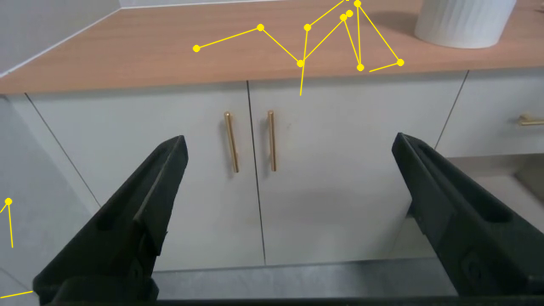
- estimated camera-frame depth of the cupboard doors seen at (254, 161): 56.5 centimeters
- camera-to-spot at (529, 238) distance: 7.0 centimeters
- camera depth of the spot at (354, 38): 54.9 centimeters
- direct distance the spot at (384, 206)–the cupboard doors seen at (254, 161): 35.0 centimeters
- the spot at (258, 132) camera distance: 51.6 centimeters
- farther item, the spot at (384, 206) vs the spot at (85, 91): The spot at (384, 206)
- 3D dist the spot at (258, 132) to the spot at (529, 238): 45.8 centimeters
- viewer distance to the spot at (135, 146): 52.3 centimeters
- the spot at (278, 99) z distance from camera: 47.4 centimeters
